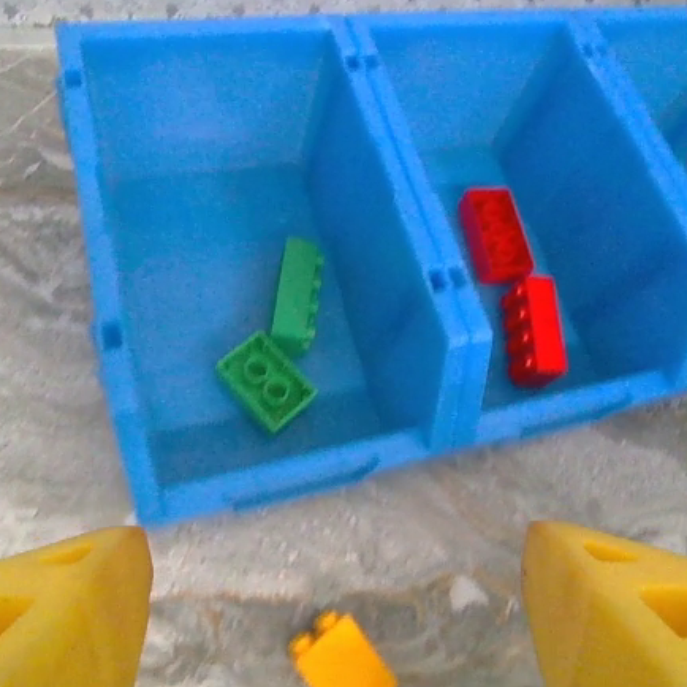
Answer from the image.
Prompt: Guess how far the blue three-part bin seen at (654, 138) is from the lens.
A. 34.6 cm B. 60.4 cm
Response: A. 34.6 cm

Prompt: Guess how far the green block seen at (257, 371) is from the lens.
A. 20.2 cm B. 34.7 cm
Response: B. 34.7 cm

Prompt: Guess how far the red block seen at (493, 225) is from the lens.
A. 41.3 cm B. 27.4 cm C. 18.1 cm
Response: A. 41.3 cm

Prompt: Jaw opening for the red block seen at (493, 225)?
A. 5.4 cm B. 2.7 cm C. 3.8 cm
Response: C. 3.8 cm

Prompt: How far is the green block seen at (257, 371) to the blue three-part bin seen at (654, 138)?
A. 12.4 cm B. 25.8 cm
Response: B. 25.8 cm

